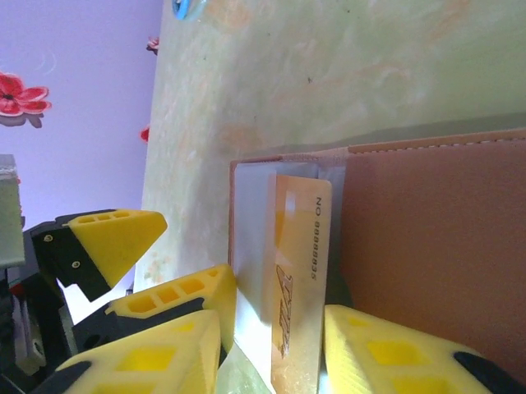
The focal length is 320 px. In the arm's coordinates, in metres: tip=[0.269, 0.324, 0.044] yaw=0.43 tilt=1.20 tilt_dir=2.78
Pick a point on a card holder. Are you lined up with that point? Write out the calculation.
Card holder: at (427, 247)
Where the gripper would land if it went straight down: (311, 319)
Offset right in the picture ≈ 0.033 m
Offset up in the picture ≈ 0.019 m
Picture right, in the arm's axes = (cos(yaw), sin(yaw)) = (cos(0.43), sin(0.43)) = (0.909, 0.417)
Picture up, in the arm's axes = (-sin(yaw), cos(yaw)) = (-0.417, 0.909)
Move = offset right · picture right + offset up · picture up = 0.033 · (0.909, 0.417) + 0.019 · (-0.417, 0.909) = (0.022, 0.031) m
New position = tip + move = (0.269, 0.324) + (0.022, 0.031) = (0.291, 0.355) m
Distance to move = √(0.022² + 0.031²) = 0.038 m
Lined up (within 0.02 m)? 0.038 ≥ 0.02, so no
